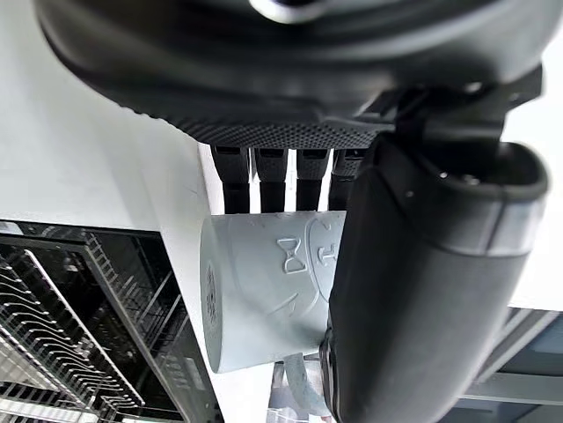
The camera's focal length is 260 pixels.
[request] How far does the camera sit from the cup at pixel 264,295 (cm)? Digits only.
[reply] 10.2
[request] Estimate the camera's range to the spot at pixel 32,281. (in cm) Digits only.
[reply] 32.4
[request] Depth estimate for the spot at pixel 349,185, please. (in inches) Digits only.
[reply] 5.2
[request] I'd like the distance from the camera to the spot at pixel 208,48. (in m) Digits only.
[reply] 0.042
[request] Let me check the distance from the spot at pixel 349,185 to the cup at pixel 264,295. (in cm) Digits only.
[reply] 6.9
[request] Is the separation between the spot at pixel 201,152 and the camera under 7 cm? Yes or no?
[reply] no
